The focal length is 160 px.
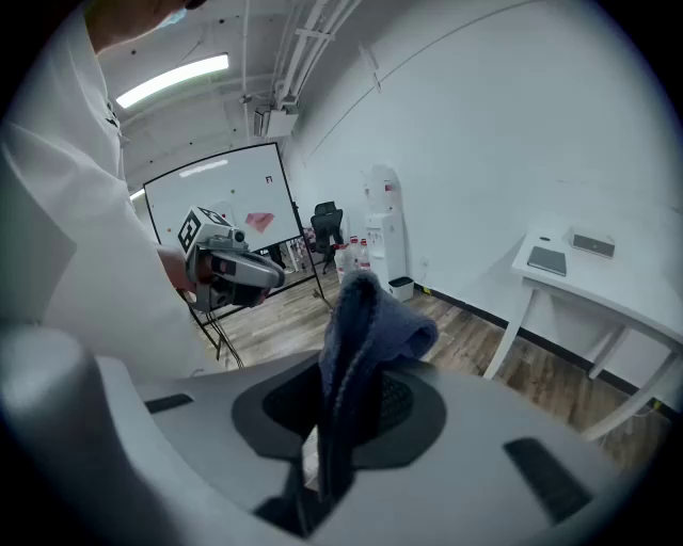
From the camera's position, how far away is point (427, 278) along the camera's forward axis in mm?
1460

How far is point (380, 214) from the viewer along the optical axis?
1.42 metres

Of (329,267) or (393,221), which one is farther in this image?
(329,267)

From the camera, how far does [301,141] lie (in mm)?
2711

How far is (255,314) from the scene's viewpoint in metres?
1.85

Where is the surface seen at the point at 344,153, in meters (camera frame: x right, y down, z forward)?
(0.028, -1.544, 1.815)

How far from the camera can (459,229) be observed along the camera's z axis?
1.01m

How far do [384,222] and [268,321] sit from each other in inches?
62.76

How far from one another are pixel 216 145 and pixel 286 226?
11.510 ft

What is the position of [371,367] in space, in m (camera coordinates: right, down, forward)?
(0.017, 0.054, 0.082)

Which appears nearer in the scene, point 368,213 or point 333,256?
point 368,213

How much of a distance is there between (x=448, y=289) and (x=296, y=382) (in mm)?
1541

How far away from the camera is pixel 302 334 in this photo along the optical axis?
1402 mm

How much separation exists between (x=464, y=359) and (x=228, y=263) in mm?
1239

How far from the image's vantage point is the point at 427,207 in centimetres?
117.8

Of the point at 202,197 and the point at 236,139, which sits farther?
the point at 236,139

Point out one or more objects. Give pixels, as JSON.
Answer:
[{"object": "table", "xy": [608, 282]}, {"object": "cloth", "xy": [358, 321]}, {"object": "notebook", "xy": [546, 260]}]

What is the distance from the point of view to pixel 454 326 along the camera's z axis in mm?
1043
